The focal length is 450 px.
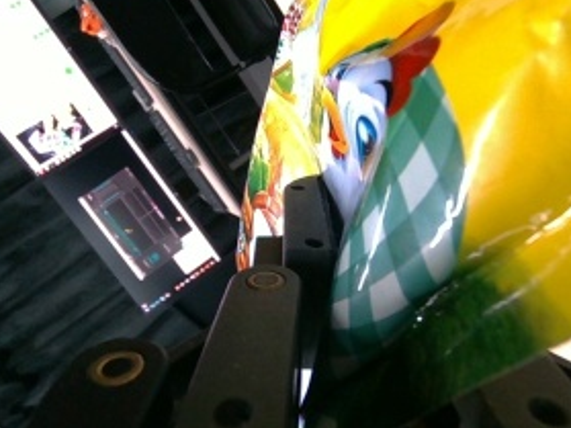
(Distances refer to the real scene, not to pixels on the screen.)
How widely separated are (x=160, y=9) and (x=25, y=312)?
5.067ft

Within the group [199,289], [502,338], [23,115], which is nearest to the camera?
[502,338]

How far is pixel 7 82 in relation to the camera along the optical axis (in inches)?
63.08

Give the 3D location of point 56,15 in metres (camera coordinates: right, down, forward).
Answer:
(-0.833, -0.723, 1.642)

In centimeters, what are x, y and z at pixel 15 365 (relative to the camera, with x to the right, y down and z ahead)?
(-120.9, 68.0, 202.3)

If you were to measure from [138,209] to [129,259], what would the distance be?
0.194m

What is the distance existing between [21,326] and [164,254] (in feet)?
2.710

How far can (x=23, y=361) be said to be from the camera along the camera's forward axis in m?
2.030

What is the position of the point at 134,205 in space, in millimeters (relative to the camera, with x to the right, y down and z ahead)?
(-583, -31, 1739)

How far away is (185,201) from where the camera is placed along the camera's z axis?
1796mm

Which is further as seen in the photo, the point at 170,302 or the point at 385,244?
the point at 170,302

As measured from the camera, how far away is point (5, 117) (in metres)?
1.616

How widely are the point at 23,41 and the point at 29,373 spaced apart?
55.85 inches

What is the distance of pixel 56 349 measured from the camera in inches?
81.08

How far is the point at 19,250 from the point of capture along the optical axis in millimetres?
2022

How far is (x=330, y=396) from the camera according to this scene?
7.9cm

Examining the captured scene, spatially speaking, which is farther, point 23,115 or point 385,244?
point 23,115

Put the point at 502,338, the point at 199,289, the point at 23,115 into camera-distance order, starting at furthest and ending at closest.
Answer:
the point at 199,289
the point at 23,115
the point at 502,338

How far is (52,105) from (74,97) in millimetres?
83

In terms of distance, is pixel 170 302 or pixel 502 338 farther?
pixel 170 302

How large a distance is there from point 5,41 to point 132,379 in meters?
1.904

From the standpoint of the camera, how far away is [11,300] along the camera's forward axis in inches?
79.42

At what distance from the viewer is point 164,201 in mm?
1766
